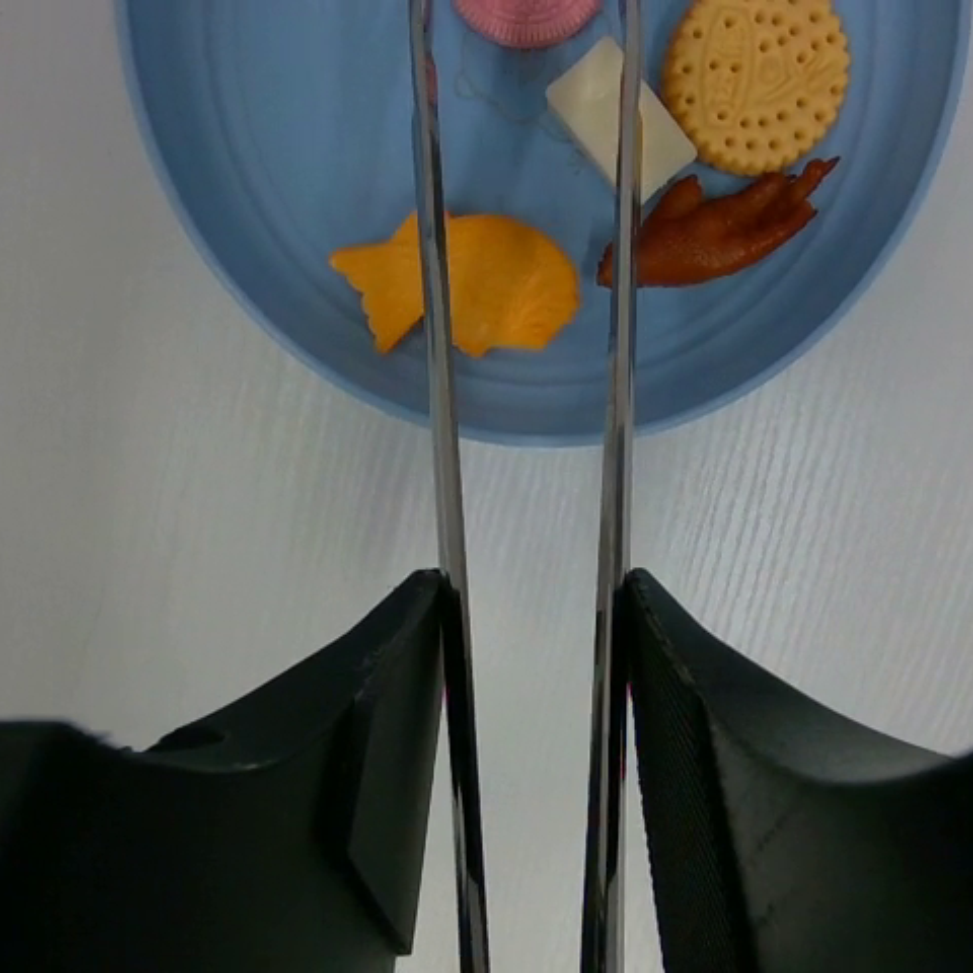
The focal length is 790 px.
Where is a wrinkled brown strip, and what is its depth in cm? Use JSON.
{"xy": [728, 228], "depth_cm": 20.4}
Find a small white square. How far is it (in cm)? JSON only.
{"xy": [580, 92], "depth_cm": 19.4}
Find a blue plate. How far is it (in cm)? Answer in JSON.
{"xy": [252, 183], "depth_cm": 20.2}
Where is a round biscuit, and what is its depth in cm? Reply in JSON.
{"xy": [755, 82], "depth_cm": 19.9}
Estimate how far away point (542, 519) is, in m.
0.235
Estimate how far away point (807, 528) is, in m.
0.240
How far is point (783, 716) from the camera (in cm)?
8.1
